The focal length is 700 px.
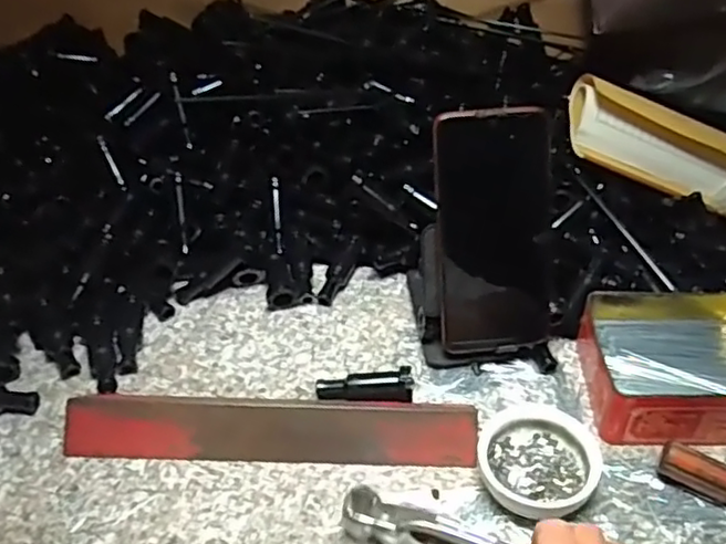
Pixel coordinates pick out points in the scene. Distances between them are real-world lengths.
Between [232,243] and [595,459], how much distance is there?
1.040ft

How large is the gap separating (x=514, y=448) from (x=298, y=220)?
10.82 inches

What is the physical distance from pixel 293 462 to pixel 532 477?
0.152 meters

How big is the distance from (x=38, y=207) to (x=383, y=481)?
38.0 cm

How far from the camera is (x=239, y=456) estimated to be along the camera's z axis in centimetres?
46.0

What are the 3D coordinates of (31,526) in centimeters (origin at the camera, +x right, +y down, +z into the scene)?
(-19.3, 15.0, 43.1)

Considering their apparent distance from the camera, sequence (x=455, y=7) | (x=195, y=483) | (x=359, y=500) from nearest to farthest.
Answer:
(x=359, y=500), (x=195, y=483), (x=455, y=7)

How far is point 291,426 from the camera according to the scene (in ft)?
1.507

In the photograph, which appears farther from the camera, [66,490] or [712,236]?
[712,236]

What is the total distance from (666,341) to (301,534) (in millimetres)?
295

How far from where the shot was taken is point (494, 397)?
1.610 ft

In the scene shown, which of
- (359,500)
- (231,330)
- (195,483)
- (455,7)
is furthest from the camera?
(455,7)

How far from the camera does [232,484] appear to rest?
17.57 inches

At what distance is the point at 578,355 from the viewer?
51.7 centimetres

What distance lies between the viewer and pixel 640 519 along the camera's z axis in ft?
1.357

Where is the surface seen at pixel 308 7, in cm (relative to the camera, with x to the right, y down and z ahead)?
(-5.3, -25.8, 69.1)

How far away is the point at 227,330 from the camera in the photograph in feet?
1.814

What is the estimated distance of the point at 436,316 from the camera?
49.7 centimetres

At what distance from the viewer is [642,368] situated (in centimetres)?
48.4

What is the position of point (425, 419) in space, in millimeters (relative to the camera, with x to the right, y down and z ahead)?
(41, 96, 453)

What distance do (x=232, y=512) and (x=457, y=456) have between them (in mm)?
141

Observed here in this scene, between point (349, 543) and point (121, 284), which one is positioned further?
point (121, 284)

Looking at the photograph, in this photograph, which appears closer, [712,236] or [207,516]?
[207,516]
